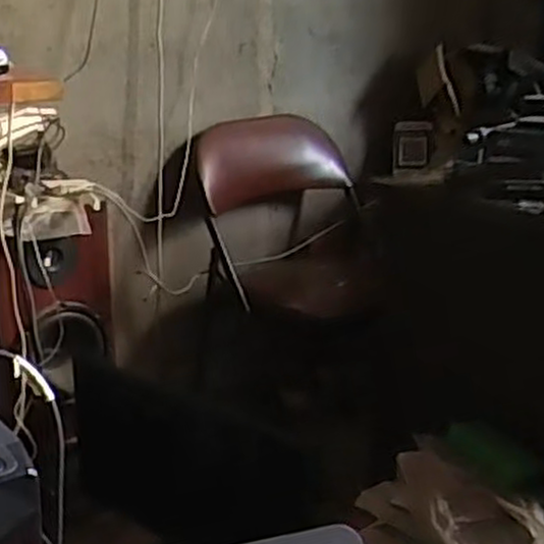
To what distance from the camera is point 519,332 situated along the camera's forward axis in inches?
36.92

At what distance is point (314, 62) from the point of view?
1.546 metres

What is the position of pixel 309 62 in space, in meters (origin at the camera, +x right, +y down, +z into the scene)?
(0.063, -0.386, 1.545)

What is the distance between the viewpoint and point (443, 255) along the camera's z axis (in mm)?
1023

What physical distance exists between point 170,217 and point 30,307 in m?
0.414

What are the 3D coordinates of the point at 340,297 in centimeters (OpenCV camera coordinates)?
(12.6, 5.2, 150.5)

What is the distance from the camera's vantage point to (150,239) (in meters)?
1.580

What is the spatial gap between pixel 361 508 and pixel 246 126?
0.817 meters

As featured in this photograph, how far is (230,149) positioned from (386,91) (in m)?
0.321

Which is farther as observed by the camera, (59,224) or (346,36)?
(346,36)

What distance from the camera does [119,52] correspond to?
1.443 metres

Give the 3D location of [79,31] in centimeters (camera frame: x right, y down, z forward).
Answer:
(-33.6, -41.4, 138.9)

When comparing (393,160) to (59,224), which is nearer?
(59,224)

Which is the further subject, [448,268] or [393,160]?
[393,160]

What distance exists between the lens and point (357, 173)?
1693 mm

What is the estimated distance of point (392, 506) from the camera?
98.8 centimetres

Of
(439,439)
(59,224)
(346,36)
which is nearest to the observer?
(439,439)

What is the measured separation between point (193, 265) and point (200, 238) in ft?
0.192

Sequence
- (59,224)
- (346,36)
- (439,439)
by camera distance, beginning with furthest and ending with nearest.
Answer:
(346,36)
(59,224)
(439,439)

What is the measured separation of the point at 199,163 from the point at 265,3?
303 millimetres

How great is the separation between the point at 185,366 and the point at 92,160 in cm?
48.8

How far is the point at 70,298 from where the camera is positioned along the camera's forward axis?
1.294 metres

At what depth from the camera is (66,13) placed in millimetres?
1378
